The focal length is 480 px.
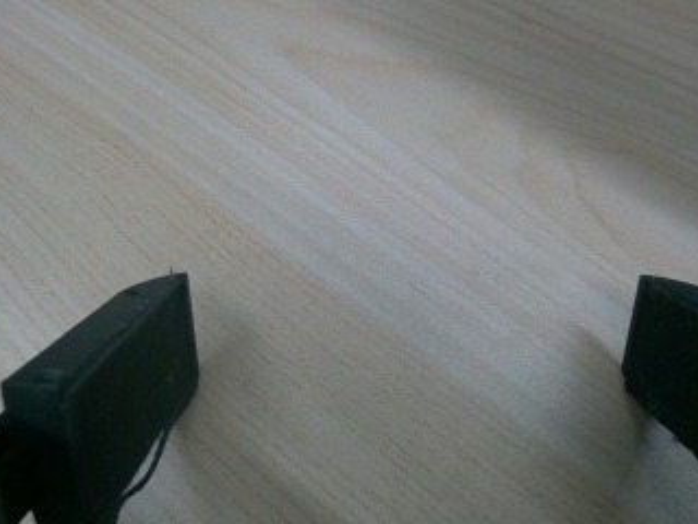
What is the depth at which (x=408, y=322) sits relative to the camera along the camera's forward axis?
10.3cm

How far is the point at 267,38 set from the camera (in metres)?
0.148

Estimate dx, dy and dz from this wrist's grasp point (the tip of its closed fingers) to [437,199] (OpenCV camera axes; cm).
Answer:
(0.9, -2.2, 0.6)

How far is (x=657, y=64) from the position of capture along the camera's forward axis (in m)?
0.137

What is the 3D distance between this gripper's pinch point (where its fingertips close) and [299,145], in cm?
4.8

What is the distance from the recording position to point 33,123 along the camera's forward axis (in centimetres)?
13.4

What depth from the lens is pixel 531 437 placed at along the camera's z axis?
9.1 centimetres

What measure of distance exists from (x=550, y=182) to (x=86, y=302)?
0.376 ft

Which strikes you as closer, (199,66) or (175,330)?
(175,330)

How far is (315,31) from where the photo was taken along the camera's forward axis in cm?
14.8

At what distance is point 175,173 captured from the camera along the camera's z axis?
0.124m

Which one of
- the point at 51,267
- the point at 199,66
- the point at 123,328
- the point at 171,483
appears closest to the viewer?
the point at 123,328

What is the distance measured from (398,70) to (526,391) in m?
0.096

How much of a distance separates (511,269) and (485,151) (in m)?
0.035

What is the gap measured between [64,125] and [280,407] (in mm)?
100

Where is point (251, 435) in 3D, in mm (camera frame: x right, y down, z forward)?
(-19, 34, 93)

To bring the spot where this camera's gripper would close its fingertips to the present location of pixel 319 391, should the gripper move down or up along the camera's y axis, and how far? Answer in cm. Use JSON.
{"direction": "down", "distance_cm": 2.0}

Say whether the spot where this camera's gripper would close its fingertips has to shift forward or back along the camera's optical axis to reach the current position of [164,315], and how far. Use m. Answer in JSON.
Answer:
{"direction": "back", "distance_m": 0.038}

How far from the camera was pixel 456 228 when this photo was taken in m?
0.114

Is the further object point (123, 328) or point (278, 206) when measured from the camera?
point (278, 206)

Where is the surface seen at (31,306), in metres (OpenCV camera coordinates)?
(-0.071, 0.010, 0.108)

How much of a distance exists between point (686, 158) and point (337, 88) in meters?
0.096

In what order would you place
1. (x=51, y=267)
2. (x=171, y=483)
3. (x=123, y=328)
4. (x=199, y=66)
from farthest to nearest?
1. (x=199, y=66)
2. (x=51, y=267)
3. (x=171, y=483)
4. (x=123, y=328)

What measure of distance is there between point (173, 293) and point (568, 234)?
0.089 meters

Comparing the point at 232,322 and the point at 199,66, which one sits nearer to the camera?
the point at 232,322

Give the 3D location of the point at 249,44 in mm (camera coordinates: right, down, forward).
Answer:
(-30, -67, 146)

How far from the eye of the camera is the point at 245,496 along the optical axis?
0.290 feet
